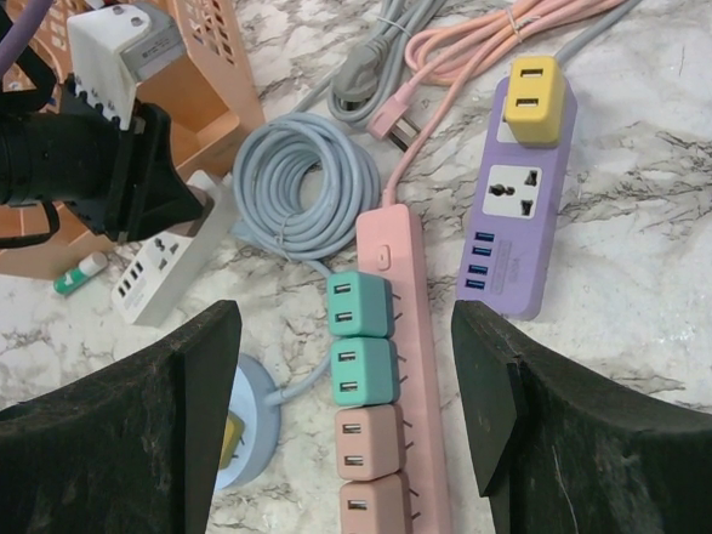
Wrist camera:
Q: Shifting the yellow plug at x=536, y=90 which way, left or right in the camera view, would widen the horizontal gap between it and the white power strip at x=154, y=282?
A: right
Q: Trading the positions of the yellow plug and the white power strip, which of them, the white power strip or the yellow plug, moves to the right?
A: the white power strip
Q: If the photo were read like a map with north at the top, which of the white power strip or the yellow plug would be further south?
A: the white power strip
